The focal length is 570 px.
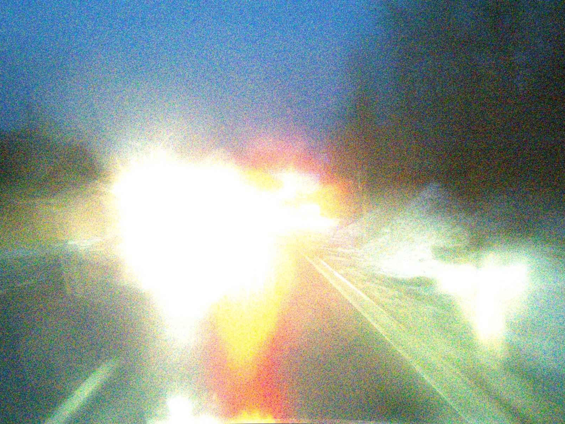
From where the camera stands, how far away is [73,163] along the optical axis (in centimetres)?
4372

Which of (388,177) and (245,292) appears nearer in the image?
(245,292)

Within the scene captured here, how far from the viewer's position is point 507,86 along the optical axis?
17936 millimetres

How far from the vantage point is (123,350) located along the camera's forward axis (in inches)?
244

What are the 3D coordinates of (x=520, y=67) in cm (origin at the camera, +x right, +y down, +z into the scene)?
(625, -361, 1508)

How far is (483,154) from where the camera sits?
57.4ft

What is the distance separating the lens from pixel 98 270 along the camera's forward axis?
25660 millimetres

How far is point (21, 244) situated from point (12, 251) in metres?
0.47

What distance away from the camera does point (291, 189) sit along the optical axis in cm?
4000

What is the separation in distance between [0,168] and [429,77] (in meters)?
31.7

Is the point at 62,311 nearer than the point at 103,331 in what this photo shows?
No

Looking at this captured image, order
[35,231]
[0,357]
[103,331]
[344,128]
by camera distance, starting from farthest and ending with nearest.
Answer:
[344,128] → [35,231] → [103,331] → [0,357]

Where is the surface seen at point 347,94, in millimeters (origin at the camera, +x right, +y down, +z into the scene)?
(6648, -11525, 58606)

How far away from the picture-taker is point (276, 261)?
32.0 m

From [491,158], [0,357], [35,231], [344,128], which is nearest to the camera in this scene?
[0,357]

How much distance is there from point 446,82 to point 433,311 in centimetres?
1324

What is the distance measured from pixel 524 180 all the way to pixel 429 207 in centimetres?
559

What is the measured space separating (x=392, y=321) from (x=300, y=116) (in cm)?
2504

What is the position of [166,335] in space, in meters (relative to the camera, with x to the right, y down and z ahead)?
(-1.43, 1.44, 6.97)

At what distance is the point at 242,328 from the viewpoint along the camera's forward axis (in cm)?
744

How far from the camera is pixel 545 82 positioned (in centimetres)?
1545

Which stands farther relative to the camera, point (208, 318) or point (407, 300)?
point (407, 300)

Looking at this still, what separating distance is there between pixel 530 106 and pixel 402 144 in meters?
8.89
